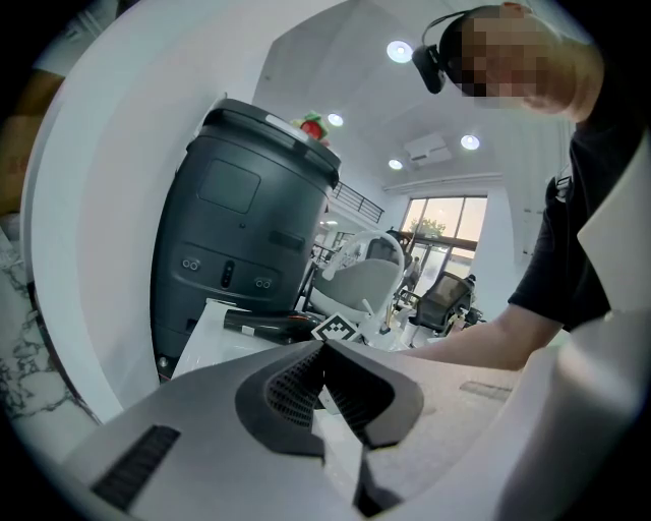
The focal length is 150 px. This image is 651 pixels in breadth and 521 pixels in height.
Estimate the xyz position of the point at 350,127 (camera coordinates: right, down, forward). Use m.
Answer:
(0.853, -4.449, 4.169)

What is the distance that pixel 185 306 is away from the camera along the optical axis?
38.9cm

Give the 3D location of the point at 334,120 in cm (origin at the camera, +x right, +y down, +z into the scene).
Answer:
(30.4, -461.3, 402.7)

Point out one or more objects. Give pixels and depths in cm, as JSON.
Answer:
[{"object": "dark grey machine", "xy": [244, 235], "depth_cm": 43.5}]

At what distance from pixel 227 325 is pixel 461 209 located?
6.288m

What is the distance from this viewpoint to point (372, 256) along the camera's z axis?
155.0 centimetres

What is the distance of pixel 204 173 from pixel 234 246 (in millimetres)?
239

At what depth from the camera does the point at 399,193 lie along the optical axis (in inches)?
238.44

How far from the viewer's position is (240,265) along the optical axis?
1.479ft

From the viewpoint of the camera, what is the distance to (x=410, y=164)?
4.680m

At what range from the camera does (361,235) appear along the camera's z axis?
1.321ft

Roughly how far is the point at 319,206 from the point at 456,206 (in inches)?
237.06

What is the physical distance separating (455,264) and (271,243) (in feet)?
17.637

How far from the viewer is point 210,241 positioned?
0.394 meters

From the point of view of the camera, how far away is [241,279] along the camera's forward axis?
462mm

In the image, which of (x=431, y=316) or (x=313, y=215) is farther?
(x=431, y=316)

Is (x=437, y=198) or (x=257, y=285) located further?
(x=437, y=198)

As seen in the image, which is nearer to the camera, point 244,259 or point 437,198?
point 244,259
